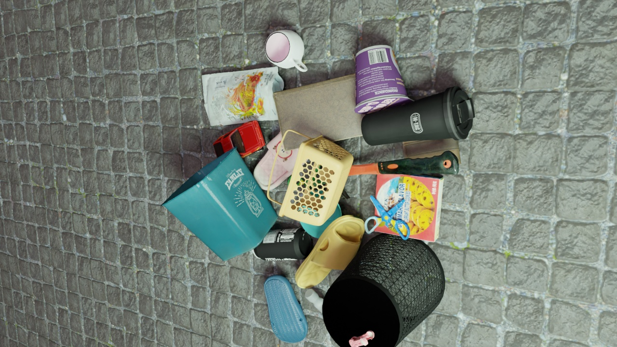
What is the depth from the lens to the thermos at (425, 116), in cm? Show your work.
Edges: (361, 119), (474, 112)
Real span across the view: about 23.6 cm
Apparent span = sqrt((474 - 361)^2 + (119 - 112)^2) = 113 px
Focal length: about 440 px
Depth = focal length * real span / apparent span = 440 * 23.6 / 113 = 91.9 cm
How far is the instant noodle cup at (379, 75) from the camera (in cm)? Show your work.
Edges: (377, 45), (377, 110)
Real span across the view: about 14.3 cm
Apparent span = 110 - 45 = 65 px
Depth = focal length * real span / apparent span = 440 * 14.3 / 65 = 96.8 cm
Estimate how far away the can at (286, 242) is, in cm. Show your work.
Edges: (253, 249), (312, 247)
Real span across the view: about 15.5 cm
Apparent span = sqrt((312 - 253)^2 + (249 - 247)^2) = 59 px
Depth = focal length * real span / apparent span = 440 * 15.5 / 59 = 115.6 cm
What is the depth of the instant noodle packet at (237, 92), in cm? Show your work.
Edges: (203, 97), (283, 88)
Real span across the view: about 21.6 cm
Apparent span = sqrt((283 - 203)^2 + (97 - 88)^2) = 81 px
Depth = focal length * real span / apparent span = 440 * 21.6 / 81 = 117.3 cm
